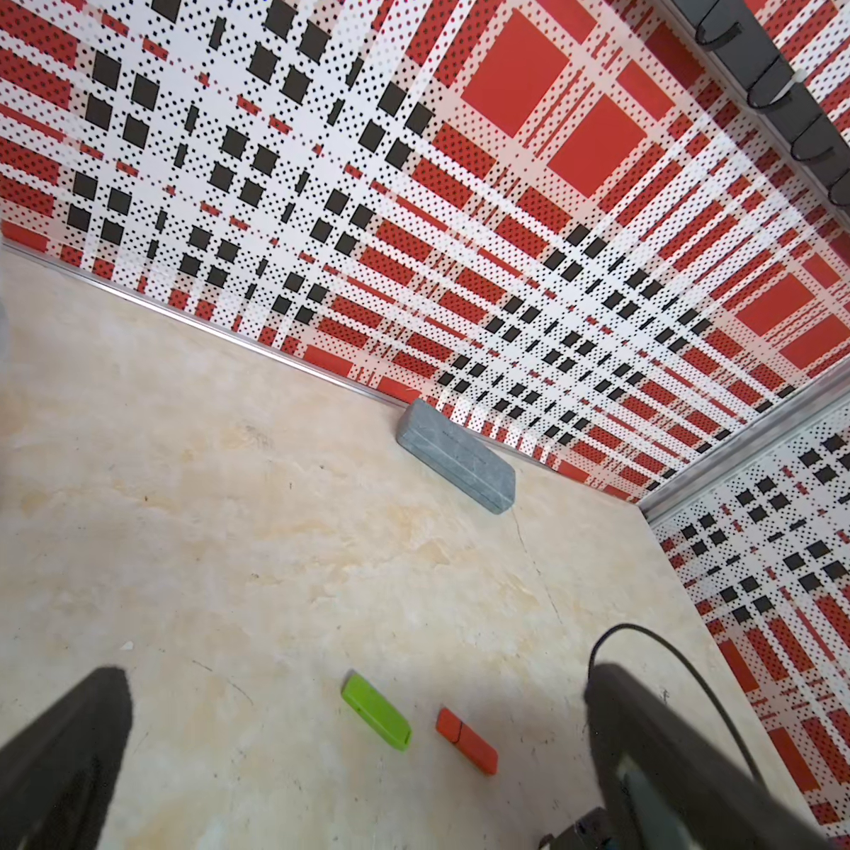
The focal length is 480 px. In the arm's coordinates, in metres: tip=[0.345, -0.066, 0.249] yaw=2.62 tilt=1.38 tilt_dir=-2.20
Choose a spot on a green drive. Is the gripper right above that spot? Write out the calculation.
Green drive: pixel (375, 709)
Spot straight below the gripper: below the picture
Error right in the picture ≈ 0.151 m
Error up in the picture ≈ 0.102 m
Picture right, in the arm's axes = (cos(yaw), sin(yaw)) = (cos(2.62), sin(2.62)) = (-0.867, 0.498)
Picture up, in the arm's axes = (-sin(yaw), cos(yaw)) = (-0.498, -0.867)
Move = error right × picture right + error up × picture up = 0.151 × (-0.867, 0.498) + 0.102 × (-0.498, -0.867) = (-0.182, -0.013) m
Target = tip + move = (0.345, -0.066) + (-0.182, -0.013) = (0.163, -0.079) m
Length of the move = √((-0.182)² + (-0.013)²) = 0.182 m
Lined up (within 0.02 m)? 0.182 ≥ 0.02, so no
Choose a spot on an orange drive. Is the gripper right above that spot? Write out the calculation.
Orange drive: pixel (466, 739)
Spot straight below the gripper: below the picture
Error right in the picture ≈ 0.236 m
Error up in the picture ≈ 0.097 m
Picture right, in the arm's axes = (cos(yaw), sin(yaw)) = (cos(2.62), sin(2.62)) = (-0.867, 0.498)
Picture up, in the arm's axes = (-sin(yaw), cos(yaw)) = (-0.498, -0.867)
Move = error right × picture right + error up × picture up = 0.236 × (-0.867, 0.498) + 0.097 × (-0.498, -0.867) = (-0.253, 0.033) m
Target = tip + move = (0.345, -0.066) + (-0.253, 0.033) = (0.092, -0.033) m
Length of the move = √((-0.253)² + 0.033²) = 0.255 m
Lined up (within 0.02 m)? 0.255 ≥ 0.02, so no
